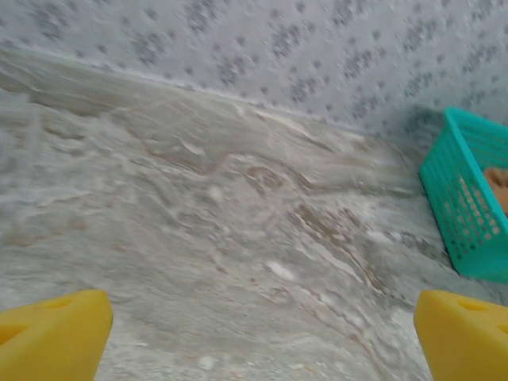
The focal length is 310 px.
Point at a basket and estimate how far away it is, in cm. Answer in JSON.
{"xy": [486, 236], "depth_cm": 36.2}
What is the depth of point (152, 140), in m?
0.368
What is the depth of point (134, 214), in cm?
30.6
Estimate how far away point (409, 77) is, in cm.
47.9
